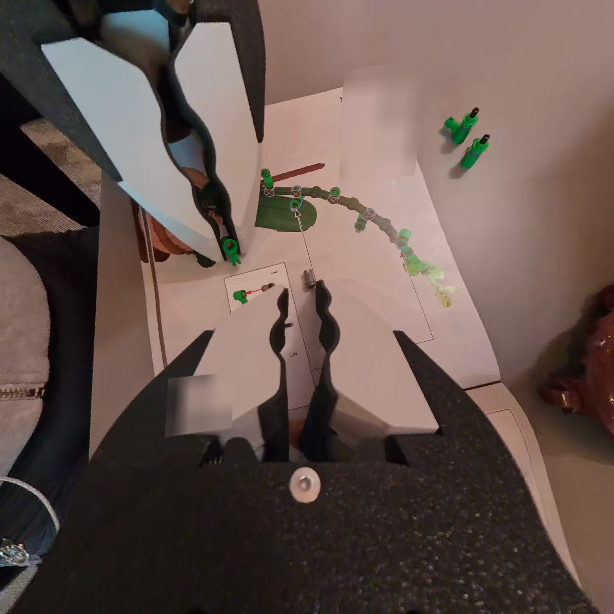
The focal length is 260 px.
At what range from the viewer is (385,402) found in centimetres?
6.9

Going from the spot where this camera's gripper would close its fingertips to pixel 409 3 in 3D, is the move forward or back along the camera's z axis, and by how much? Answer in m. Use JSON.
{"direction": "forward", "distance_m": 0.036}

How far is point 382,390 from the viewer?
7.2 cm

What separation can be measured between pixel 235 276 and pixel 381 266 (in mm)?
86

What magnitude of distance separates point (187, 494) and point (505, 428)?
14.2 centimetres

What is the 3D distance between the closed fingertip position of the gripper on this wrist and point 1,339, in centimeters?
22.1

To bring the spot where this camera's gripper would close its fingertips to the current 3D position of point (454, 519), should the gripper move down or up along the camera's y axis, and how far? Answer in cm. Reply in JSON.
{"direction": "down", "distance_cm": 4.7}

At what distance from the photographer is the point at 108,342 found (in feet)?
0.494

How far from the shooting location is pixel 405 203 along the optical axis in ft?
0.504

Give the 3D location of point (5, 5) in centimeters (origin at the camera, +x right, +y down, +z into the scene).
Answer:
(-8.9, -9.0, 7.6)

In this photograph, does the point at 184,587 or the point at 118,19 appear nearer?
the point at 184,587

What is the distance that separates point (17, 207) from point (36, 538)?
52.57 inches

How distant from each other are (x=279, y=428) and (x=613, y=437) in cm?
14.2

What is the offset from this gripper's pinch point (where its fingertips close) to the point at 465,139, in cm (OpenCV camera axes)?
(9.9, -9.2, 1.5)

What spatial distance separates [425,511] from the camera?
4.6cm

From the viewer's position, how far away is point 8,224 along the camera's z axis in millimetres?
1014

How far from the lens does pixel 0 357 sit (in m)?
0.179

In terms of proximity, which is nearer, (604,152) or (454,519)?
(454,519)

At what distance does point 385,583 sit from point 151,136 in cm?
14.8

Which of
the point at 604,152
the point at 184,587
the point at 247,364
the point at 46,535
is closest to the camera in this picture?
the point at 184,587

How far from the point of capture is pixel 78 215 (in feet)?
1.211

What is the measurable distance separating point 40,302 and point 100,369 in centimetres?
12.9

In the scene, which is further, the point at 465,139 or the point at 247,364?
the point at 465,139

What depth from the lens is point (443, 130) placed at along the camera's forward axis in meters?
0.160

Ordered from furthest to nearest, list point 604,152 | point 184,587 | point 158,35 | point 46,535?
point 46,535
point 604,152
point 158,35
point 184,587

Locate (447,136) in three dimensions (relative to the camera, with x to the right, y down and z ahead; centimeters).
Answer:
(8.7, -10.6, 16.0)

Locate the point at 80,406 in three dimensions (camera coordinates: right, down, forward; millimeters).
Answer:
(-204, 90, 232)
